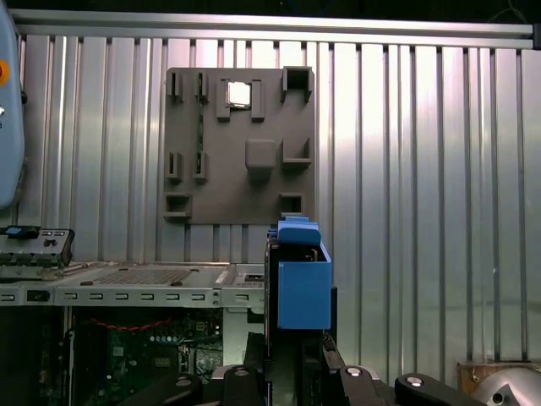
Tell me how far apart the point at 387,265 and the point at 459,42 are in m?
0.342

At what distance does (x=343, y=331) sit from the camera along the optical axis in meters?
0.460

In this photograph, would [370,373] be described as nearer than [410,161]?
Yes

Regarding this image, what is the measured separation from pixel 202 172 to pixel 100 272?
0.550 ft

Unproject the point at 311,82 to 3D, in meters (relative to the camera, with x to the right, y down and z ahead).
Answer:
(0.055, -0.166, 0.446)

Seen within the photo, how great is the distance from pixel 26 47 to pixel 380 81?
0.502m

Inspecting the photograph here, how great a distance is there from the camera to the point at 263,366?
123 millimetres

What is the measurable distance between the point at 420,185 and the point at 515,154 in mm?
150

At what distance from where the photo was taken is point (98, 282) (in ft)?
1.013

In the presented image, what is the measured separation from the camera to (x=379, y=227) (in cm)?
46.9

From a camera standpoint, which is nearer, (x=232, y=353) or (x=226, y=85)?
(x=232, y=353)

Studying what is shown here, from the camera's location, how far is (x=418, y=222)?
1.545 feet

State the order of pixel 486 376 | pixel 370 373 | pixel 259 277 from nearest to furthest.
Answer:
pixel 370 373
pixel 259 277
pixel 486 376

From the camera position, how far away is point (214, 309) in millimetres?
438

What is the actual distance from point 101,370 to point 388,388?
0.428m

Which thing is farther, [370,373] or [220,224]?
[220,224]

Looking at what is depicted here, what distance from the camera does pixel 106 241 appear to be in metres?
0.456

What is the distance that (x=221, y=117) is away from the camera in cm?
45.0

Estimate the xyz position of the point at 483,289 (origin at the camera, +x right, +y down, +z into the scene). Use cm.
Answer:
(30.1, 11.7, 46.9)

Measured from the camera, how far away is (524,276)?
473 mm

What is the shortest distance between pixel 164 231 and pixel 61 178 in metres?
0.161

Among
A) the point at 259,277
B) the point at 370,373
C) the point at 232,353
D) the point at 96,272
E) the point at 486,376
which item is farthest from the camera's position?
the point at 486,376

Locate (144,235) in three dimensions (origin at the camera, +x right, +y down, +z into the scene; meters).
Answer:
(-0.172, 0.039, 0.458)
